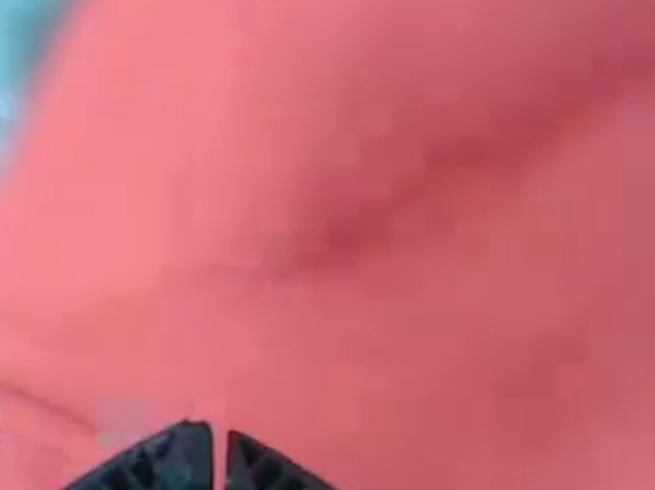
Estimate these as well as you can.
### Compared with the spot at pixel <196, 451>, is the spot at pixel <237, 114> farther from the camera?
Yes

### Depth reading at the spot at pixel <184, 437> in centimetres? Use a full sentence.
In camera coordinates, the spot at pixel <184, 437> has a depth of 12.6 centimetres.

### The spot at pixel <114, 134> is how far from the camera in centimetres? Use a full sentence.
The spot at pixel <114, 134> sits 21.3 centimetres from the camera.

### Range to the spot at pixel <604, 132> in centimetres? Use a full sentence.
The z-distance from the camera to the spot at pixel <604, 132> is 21.6 centimetres.

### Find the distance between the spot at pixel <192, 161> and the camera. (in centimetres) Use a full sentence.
From the viewpoint of this photo, the spot at pixel <192, 161> is 21.5 centimetres away.

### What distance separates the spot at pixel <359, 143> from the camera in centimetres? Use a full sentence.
Along the camera's viewing axis, the spot at pixel <359, 143> is 21.5 centimetres out.

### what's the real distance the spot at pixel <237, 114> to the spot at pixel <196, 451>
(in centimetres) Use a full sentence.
A straight line from the spot at pixel <237, 114> to the spot at pixel <196, 451> would be 10.7 centimetres long.

